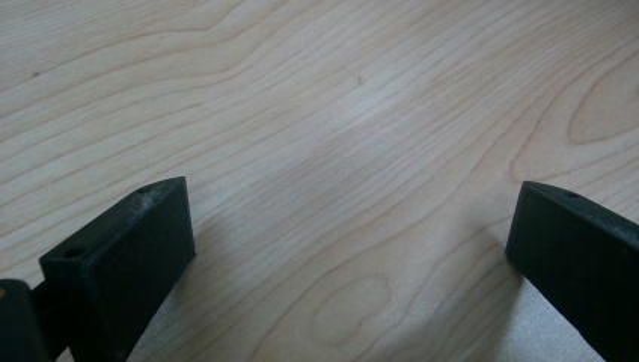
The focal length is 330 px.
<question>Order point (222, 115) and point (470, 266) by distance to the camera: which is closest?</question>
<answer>Point (470, 266)</answer>
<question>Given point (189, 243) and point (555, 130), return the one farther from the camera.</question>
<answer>Point (555, 130)</answer>
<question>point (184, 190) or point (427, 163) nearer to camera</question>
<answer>Point (184, 190)</answer>
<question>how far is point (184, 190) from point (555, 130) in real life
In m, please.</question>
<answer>0.123 m</answer>
